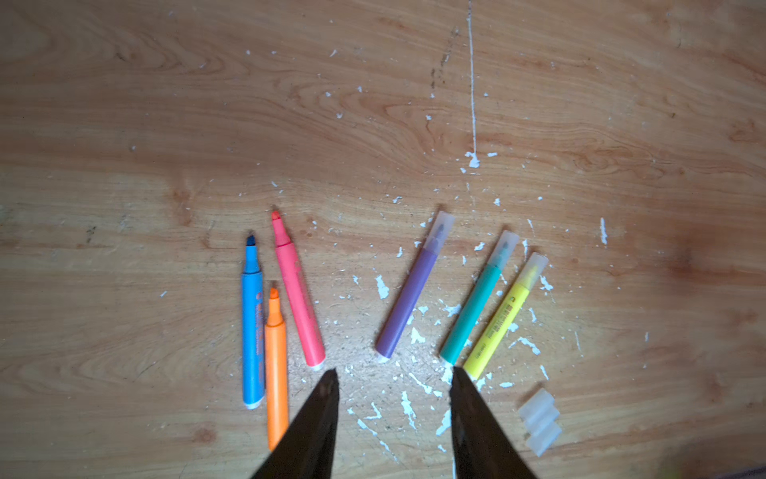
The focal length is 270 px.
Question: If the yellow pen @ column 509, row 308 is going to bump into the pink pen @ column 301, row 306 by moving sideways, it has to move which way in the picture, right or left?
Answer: left

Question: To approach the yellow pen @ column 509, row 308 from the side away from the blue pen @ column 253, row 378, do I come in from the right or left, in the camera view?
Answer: right

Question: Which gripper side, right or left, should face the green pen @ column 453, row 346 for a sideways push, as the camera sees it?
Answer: right

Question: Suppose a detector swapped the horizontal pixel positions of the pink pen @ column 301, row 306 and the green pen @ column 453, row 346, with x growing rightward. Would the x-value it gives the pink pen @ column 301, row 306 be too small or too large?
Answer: too large

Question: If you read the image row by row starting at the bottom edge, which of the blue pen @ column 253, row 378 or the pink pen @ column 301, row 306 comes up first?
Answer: the blue pen

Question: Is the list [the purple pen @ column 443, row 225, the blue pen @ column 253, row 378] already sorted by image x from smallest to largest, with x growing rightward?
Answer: no

